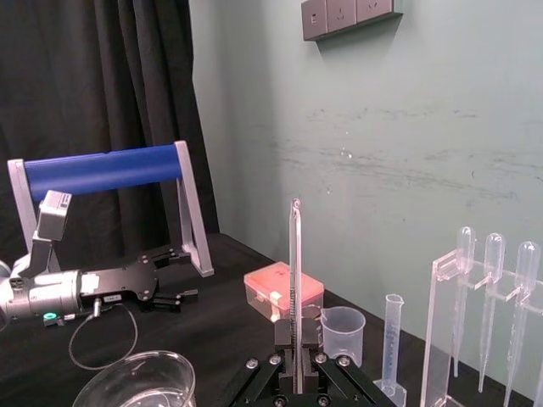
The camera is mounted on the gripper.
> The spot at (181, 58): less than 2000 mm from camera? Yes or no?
Yes
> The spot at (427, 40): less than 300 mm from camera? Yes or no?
No
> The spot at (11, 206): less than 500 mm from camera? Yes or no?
No
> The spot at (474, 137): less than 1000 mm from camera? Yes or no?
Yes
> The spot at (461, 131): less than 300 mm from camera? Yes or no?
No
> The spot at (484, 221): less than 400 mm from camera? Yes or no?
No
